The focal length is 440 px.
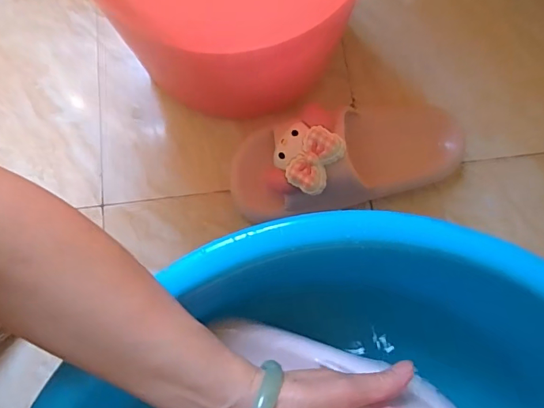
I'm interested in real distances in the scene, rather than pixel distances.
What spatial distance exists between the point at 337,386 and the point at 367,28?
436mm

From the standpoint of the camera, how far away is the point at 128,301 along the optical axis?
0.829 ft

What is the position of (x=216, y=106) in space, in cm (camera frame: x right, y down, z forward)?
(-6.2, -10.9, 49.5)

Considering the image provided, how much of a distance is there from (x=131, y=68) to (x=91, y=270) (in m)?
0.360

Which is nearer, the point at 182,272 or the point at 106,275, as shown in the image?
the point at 106,275

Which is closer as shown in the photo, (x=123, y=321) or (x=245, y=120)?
(x=123, y=321)

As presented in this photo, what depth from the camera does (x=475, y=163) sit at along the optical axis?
0.501 metres

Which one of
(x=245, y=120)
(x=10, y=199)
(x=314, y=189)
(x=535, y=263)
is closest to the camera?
(x=10, y=199)

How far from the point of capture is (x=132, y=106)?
0.528 metres

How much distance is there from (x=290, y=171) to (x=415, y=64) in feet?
0.831

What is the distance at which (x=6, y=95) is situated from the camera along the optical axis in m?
0.529

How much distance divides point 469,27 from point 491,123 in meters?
0.132

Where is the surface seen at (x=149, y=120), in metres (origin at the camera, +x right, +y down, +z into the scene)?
(-0.146, -0.099, 0.525)

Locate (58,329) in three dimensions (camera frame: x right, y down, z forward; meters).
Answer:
(-0.118, 0.070, 0.245)

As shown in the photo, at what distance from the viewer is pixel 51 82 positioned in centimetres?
53.4

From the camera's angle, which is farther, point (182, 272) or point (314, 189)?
point (314, 189)

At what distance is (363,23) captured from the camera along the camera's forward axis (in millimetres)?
551

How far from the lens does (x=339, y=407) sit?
28.7 centimetres

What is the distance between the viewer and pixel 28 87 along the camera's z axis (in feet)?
1.747

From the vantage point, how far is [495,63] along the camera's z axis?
0.541 m

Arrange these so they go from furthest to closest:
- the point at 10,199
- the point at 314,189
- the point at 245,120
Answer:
the point at 245,120, the point at 314,189, the point at 10,199

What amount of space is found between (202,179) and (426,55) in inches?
12.43

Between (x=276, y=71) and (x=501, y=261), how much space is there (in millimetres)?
247
